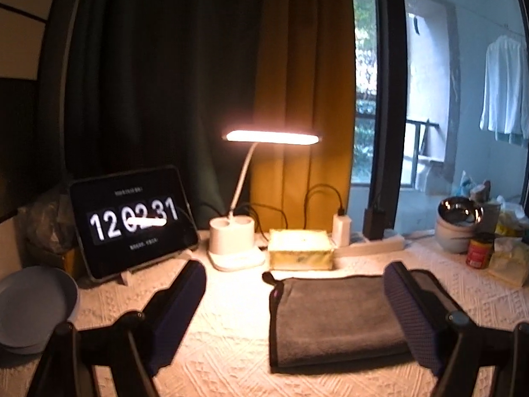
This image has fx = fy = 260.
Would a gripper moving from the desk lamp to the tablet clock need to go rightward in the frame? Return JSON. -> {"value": "no"}
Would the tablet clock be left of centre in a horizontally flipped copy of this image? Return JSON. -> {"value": "no"}
